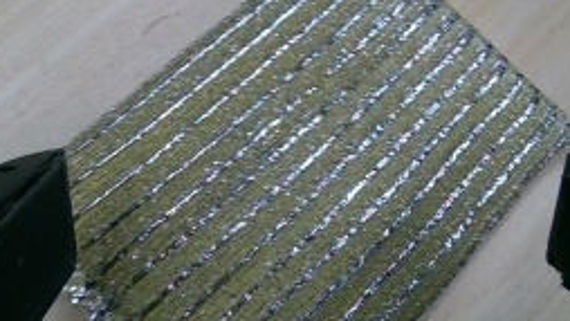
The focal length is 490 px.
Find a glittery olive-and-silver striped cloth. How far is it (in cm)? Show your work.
Pixel: (297, 180)
Endpoints: (167, 69), (419, 312)
Span in pixels = sqrt((419 - 167)^2 + (312 - 69)^2) = 350 px
Physical span ≈ 9.5 cm
Distance from the camera = focal length * physical span / span in pixels = 490 * 9.5 / 350 = 13.3 cm
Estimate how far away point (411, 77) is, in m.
0.15
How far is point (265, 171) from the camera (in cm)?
13.2
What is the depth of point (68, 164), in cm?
12.5
